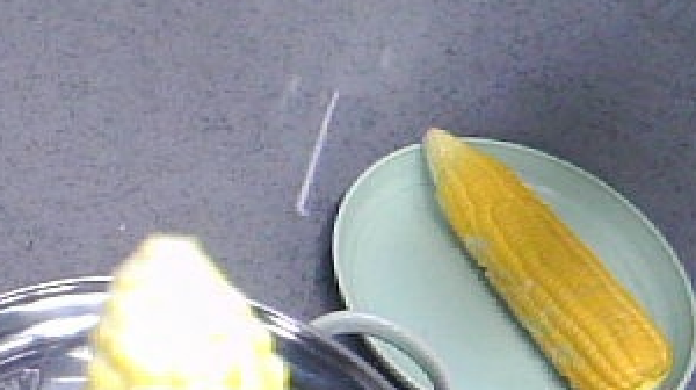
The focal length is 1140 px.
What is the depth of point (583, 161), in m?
0.712
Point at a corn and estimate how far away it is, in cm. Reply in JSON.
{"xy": [583, 319], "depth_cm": 57.0}
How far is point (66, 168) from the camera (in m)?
0.638
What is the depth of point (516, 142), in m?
0.711
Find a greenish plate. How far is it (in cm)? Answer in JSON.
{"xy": [402, 268], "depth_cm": 62.1}
